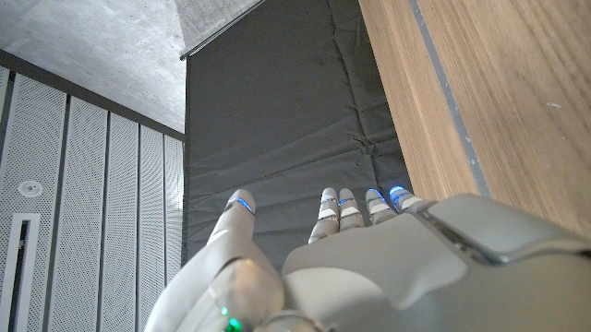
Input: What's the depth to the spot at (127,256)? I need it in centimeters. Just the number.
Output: 130.8
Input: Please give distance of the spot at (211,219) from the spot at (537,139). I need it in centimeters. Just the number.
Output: 85.6
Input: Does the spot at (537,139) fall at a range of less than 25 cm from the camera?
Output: Yes
